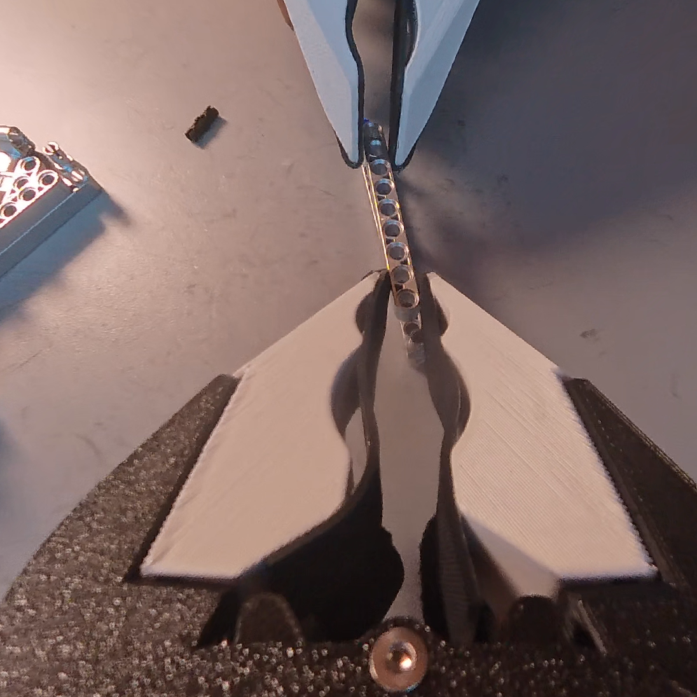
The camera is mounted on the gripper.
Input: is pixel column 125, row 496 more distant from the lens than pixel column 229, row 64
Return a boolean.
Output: false
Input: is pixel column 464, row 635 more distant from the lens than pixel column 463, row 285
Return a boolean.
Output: false
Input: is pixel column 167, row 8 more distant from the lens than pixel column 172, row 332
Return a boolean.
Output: true
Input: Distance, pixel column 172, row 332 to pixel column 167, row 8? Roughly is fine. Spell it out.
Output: fifteen centimetres
